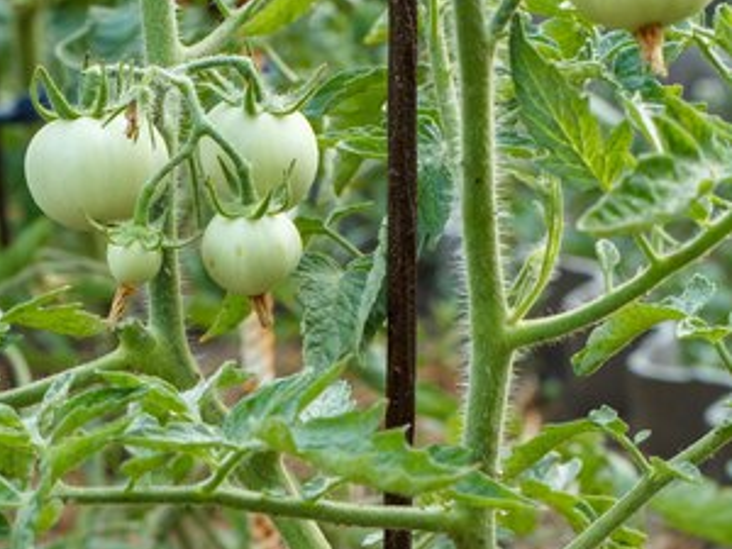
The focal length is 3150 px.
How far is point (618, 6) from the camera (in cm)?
123.2
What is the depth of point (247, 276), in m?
1.34
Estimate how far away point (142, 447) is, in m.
1.26
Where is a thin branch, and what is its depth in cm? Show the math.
Position in the image: (262, 503)
Endpoints: (57, 489), (447, 518)
Size in the image = √((447 - 57)² + (518 - 489)²) = 391 px
True size ≈ 16.2 cm
Depth = focal length · true size / size in the image = 3150 · 16.2 / 391 = 130.5 cm
